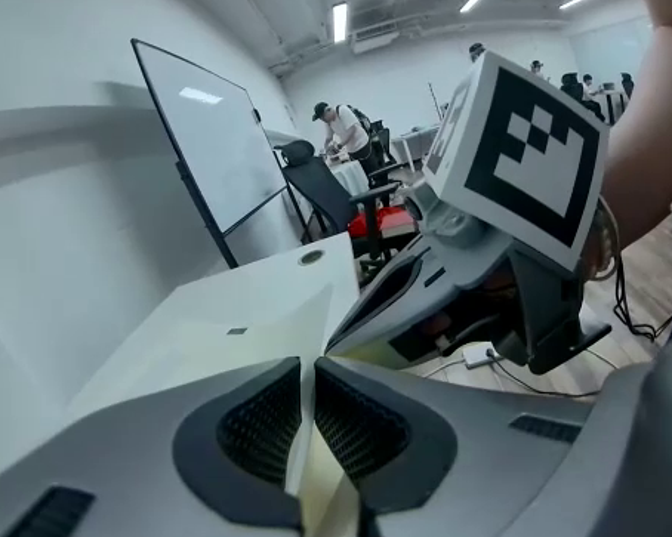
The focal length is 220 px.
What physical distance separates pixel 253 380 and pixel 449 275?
0.09 m

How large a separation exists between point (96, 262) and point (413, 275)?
0.87 meters

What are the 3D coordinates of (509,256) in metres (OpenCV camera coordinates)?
(0.063, -0.003, 0.072)

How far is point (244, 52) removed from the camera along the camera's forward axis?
205.3 cm

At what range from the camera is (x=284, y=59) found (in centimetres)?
304.9

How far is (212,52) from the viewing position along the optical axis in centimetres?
123.9

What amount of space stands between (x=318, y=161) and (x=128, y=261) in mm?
1256

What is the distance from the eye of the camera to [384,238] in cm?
111.7

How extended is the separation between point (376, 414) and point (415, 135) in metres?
4.59

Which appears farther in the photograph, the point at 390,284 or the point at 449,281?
the point at 390,284

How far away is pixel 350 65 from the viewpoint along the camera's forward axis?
3511mm

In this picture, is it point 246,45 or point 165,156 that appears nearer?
point 165,156

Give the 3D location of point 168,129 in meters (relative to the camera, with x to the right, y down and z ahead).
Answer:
(-0.567, -0.478, 0.548)

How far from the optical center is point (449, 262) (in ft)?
0.33

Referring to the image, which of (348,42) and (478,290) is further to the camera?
(348,42)

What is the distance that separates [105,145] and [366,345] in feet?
3.58

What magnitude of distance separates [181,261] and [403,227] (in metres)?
1.06

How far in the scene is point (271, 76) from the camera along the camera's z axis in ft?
10.28

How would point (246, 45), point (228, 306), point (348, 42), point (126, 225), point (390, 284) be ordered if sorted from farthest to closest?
1. point (348, 42)
2. point (246, 45)
3. point (126, 225)
4. point (228, 306)
5. point (390, 284)

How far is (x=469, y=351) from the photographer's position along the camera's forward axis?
898 millimetres

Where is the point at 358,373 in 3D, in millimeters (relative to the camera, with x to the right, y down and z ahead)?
(10, 45, 93)

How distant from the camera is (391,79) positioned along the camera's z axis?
3614 millimetres

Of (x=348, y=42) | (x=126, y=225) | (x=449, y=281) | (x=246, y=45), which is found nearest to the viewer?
(x=449, y=281)
